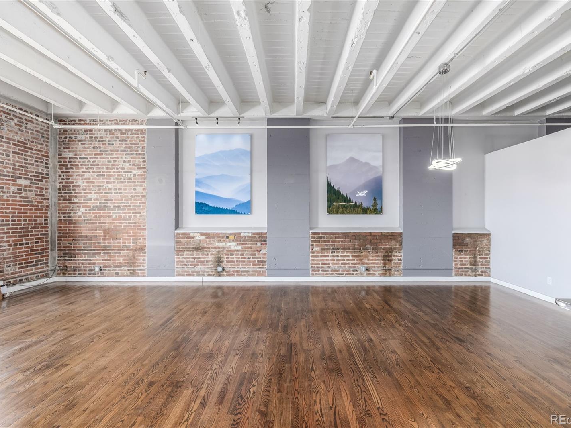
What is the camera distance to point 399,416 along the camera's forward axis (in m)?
1.79

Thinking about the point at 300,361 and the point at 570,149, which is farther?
the point at 570,149

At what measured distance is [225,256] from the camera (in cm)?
565

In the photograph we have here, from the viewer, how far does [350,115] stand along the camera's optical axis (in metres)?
5.25

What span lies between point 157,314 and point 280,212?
2.88 m

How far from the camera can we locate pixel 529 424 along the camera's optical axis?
1716 mm

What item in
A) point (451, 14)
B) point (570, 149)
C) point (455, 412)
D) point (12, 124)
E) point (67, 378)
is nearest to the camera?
point (455, 412)

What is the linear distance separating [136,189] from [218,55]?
3.44 m

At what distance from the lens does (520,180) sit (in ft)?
15.4

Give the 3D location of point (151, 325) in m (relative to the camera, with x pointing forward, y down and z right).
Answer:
(3.38, 1.39, -1.67)

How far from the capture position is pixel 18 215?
502 cm

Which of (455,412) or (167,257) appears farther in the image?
(167,257)

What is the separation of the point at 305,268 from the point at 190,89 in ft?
12.8

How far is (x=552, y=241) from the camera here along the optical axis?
408 cm

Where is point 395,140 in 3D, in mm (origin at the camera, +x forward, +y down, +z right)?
(5746, -1616, 2406)

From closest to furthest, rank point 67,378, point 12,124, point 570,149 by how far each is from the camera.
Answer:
point 67,378 → point 570,149 → point 12,124

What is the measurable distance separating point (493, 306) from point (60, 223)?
8124mm

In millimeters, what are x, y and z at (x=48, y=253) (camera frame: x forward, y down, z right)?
(5567, 794, -4796)

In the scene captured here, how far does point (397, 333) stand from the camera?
3.05 metres

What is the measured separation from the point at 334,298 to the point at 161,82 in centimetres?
462

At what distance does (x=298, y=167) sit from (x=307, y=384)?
4167 millimetres

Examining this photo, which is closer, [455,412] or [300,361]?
[455,412]

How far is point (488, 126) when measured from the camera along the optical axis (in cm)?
559
